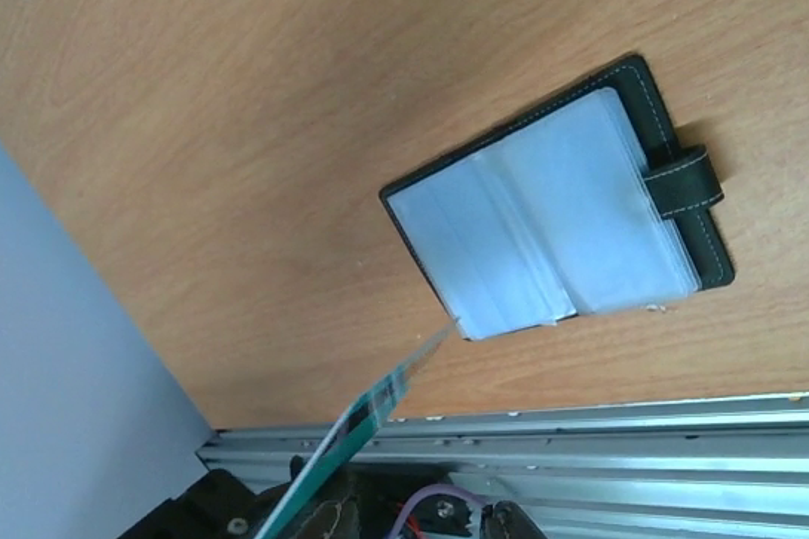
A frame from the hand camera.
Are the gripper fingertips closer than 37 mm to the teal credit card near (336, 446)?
no
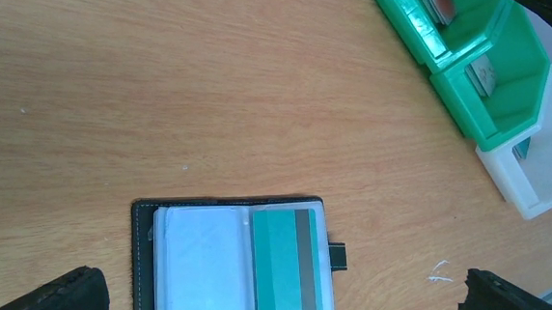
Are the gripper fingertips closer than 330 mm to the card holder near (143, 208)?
yes
